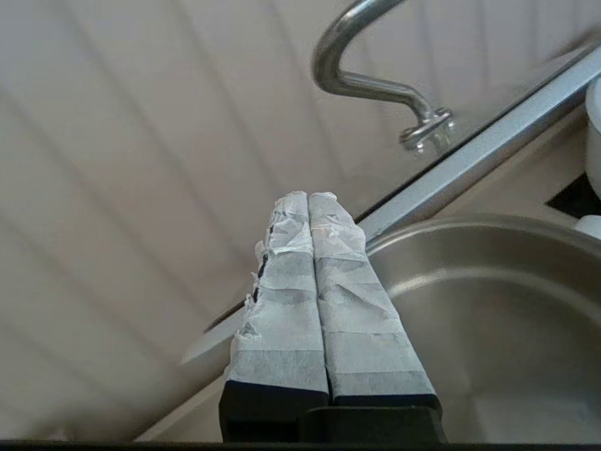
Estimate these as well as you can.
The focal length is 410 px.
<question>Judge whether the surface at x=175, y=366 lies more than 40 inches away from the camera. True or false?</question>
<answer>False</answer>
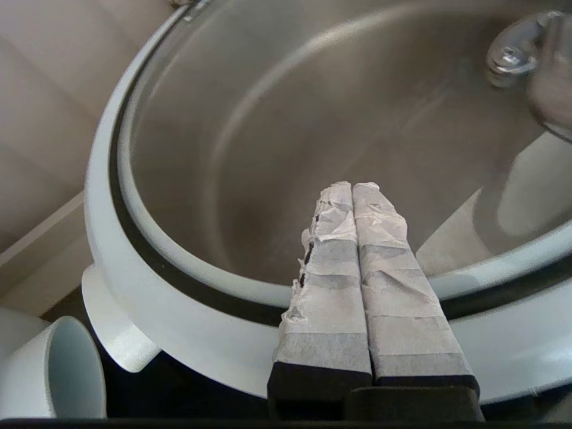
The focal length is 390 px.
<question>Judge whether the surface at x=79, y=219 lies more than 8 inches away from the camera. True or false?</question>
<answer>True</answer>
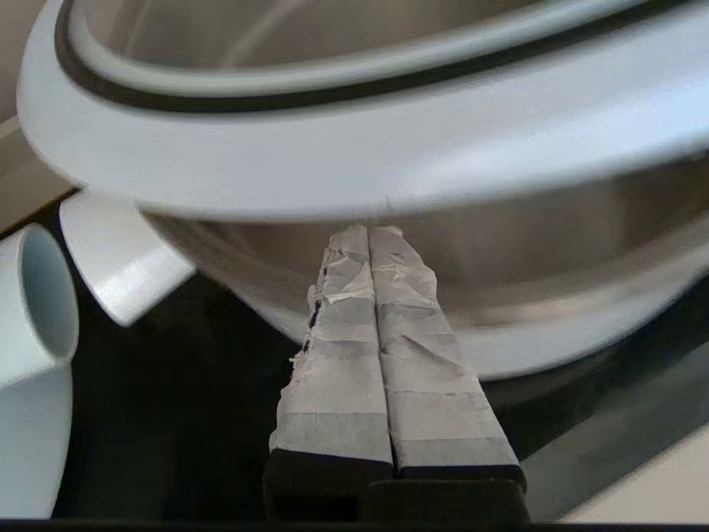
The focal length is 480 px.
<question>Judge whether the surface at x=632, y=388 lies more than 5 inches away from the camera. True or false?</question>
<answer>True</answer>
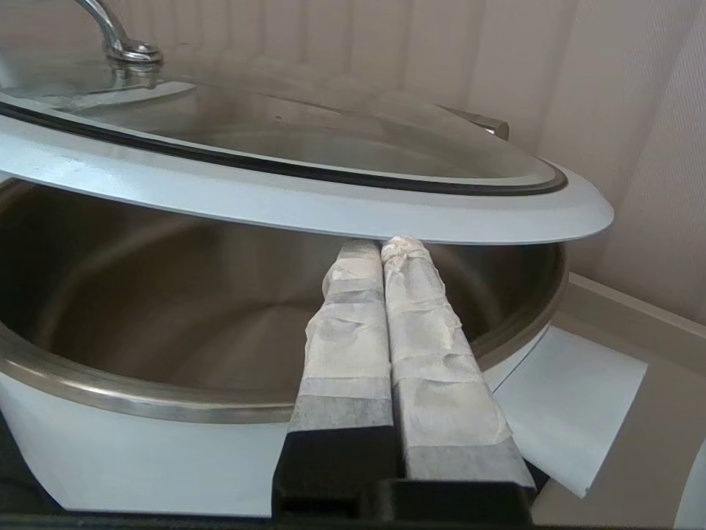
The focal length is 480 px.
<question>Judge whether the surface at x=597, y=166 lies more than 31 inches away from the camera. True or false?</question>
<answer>False</answer>
